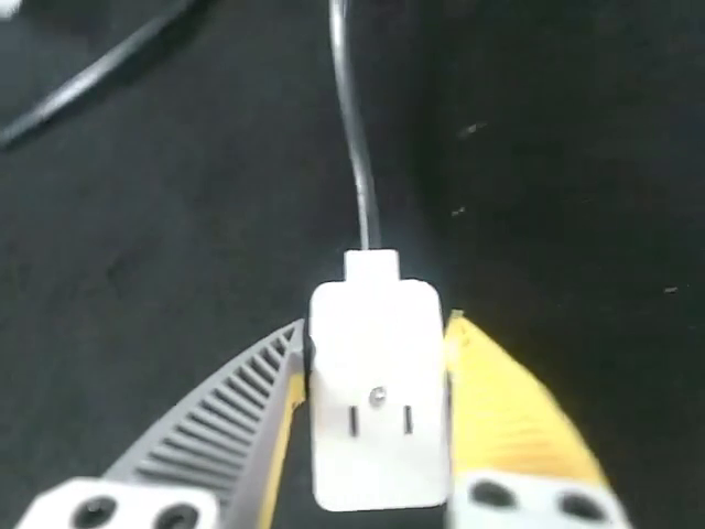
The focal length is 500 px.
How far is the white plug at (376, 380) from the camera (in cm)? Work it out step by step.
Real size ≈ 3.1 cm
Opposite edges: (311, 383), (444, 377)
Size in pixels = √((444 − 311)² + (383 − 377)²) = 133 px
Distance = focal length × real size / size in pixels = 500 × 3.1 / 133 = 11.7 cm
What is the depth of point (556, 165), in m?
0.156
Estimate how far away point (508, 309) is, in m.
0.161
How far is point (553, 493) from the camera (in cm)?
7.3
